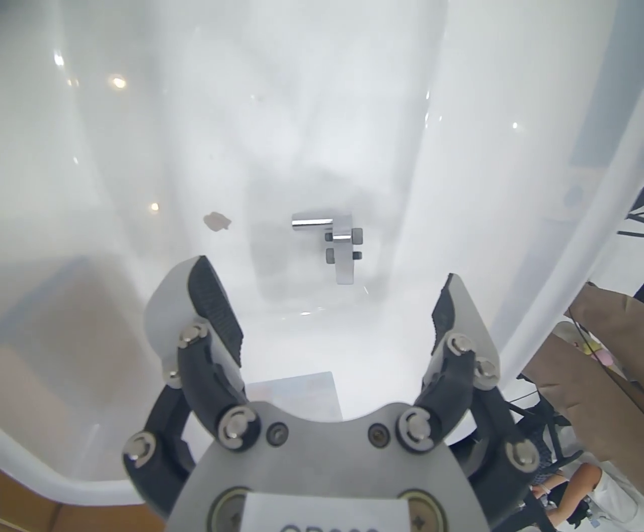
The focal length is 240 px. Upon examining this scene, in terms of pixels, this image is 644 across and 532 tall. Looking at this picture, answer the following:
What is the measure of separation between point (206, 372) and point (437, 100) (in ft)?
0.531

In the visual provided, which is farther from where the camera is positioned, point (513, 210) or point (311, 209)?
point (513, 210)

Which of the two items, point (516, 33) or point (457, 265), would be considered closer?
point (516, 33)

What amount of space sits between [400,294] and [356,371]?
0.093m

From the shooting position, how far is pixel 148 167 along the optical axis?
11.3cm

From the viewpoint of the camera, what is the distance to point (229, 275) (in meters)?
0.153

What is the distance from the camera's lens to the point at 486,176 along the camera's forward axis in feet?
0.489

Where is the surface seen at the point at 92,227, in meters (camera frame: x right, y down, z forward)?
(-0.118, -0.021, 0.121)

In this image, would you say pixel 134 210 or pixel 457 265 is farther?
pixel 457 265

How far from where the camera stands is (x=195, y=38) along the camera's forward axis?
0.301 ft

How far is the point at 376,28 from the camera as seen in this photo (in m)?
0.101

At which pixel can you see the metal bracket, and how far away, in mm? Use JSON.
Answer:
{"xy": [344, 246], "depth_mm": 137}

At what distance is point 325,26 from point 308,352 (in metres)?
0.206

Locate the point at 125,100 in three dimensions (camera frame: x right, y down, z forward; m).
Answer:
(-0.083, -0.073, 0.098)

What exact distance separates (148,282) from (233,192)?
0.079 metres

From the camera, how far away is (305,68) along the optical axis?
105 mm

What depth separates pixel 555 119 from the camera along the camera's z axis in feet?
0.444

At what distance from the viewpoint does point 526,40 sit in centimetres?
11.1
